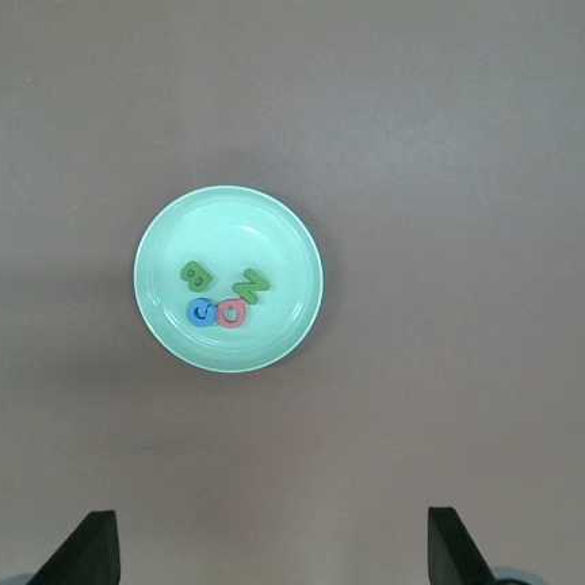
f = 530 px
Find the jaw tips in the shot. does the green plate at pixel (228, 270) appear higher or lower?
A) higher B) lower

A

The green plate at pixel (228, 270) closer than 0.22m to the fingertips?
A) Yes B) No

B

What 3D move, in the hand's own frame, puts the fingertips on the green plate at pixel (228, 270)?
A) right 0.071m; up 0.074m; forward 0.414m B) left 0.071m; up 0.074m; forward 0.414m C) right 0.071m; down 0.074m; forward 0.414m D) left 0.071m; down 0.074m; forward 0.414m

B

